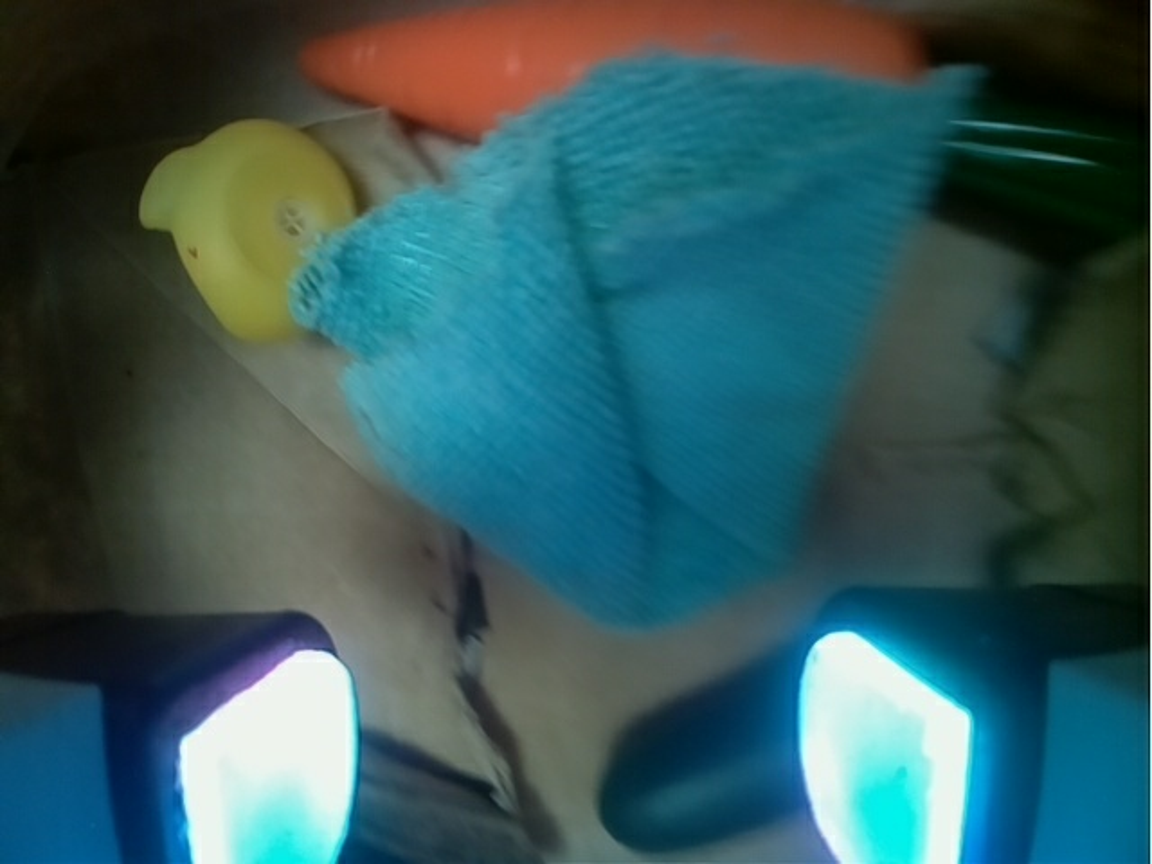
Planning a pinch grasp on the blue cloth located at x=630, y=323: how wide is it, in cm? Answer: 6.9 centimeters
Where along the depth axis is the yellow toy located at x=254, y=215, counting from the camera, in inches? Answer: 3.2 inches
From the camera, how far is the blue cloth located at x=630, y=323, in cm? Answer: 9.0 centimeters
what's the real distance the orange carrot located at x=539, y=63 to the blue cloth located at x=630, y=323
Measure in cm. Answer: 3.9 centimeters
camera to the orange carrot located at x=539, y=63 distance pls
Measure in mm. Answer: 81 millimeters
